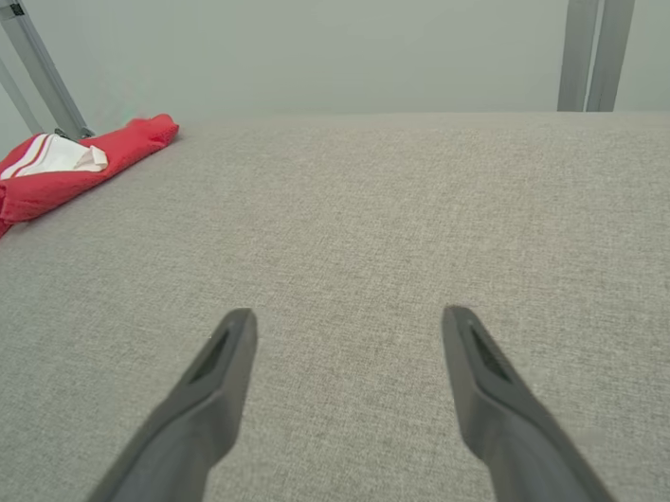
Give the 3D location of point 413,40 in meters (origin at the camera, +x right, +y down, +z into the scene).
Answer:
(0.115, -0.307, 0.702)

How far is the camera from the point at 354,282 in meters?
0.26

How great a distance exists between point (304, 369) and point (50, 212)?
318 millimetres

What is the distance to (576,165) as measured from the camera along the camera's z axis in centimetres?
31.6

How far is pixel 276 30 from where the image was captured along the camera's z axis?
2.528 ft

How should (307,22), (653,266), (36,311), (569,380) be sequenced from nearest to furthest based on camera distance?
(569,380)
(653,266)
(36,311)
(307,22)

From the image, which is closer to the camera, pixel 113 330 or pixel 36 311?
pixel 113 330

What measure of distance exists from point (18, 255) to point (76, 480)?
8.98 inches

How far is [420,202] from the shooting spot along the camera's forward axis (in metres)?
0.31

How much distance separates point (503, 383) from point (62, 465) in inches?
8.73

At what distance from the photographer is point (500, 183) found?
12.23 inches

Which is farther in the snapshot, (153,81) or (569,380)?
(153,81)

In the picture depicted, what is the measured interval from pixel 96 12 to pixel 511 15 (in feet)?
2.37

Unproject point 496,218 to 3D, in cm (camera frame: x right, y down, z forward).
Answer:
(9.6, -1.9, 28.0)

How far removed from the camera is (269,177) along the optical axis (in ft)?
1.24

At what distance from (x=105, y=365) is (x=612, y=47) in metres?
0.69

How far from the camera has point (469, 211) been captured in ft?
0.95

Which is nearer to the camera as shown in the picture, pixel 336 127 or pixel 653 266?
pixel 653 266

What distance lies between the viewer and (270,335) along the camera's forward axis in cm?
24.0

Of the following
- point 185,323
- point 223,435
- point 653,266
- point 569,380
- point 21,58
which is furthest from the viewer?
point 21,58

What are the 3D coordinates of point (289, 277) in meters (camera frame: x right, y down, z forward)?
(-0.026, 0.016, 0.272)

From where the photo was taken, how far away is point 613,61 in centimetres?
62.8

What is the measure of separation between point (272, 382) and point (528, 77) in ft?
2.07
